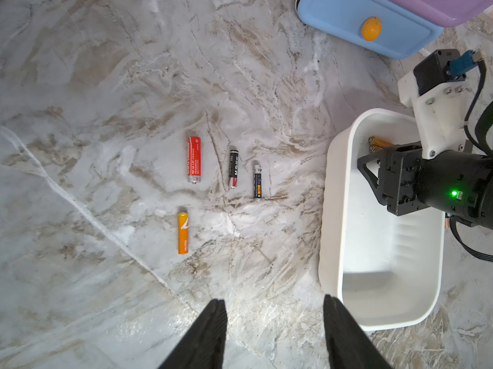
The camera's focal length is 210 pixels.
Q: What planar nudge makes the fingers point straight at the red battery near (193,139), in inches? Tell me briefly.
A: Just 3.6 inches to the left and 1.2 inches up.
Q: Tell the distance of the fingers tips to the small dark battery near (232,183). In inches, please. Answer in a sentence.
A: I'd put it at 6.8 inches.
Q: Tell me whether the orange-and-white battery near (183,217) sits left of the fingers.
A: Yes
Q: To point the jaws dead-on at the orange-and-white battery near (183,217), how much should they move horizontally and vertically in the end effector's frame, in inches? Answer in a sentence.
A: The in-plane displacement from the gripper axis to the orange-and-white battery near (183,217) amounts to 4.0 inches to the left and 1.6 inches down.
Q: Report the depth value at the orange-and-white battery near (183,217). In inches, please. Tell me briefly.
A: 9.1 inches, roughly.
